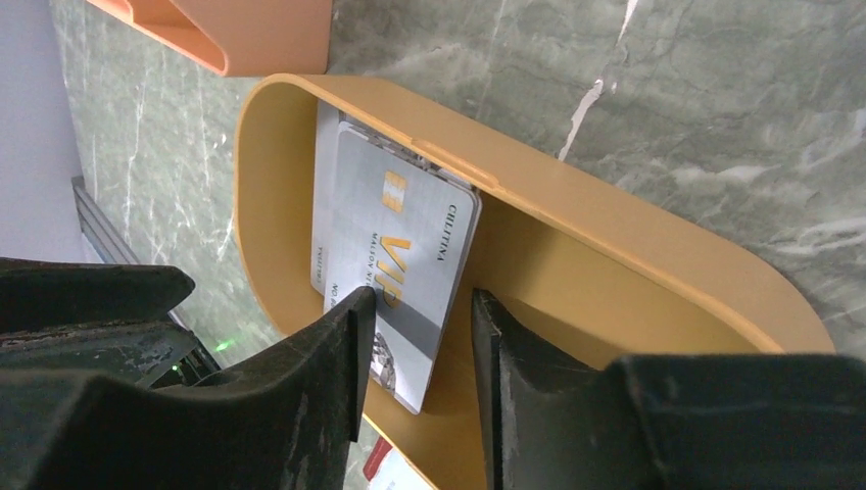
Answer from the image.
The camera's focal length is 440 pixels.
Lateral offset, tool tip to the card holder near (609, 275), in centimeters? Use signs: + is right.
5.3
Determine the left-right offset of the silver plastic VIP credit card near (404, 213) from the fingertips. (Unit: centimeters) Positive means right.
-0.5
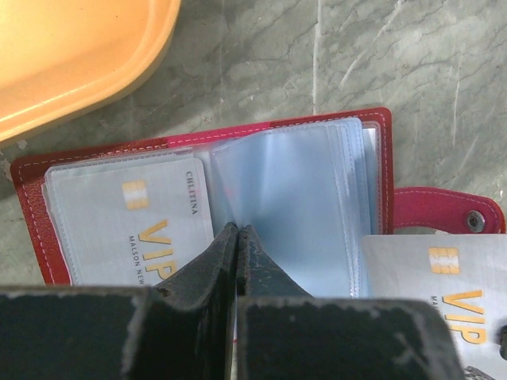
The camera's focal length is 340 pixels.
Lateral offset, tool tip to the pale plastic VIP credit card near (129, 212), in centimeters? Positive means right.
-4.3
Determine the left-right offset of the orange tray near (26, 61) from the fingertips. (Unit: centimeters) Positive means right.
-7.5
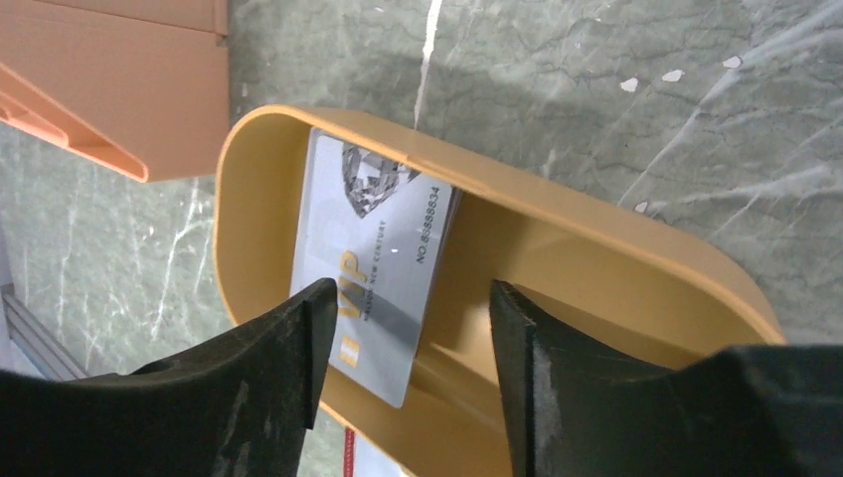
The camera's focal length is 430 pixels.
Lateral offset, tool tip to the pale VIP card near (376, 206), in centimeters? Use signs: + is right.
-1.1
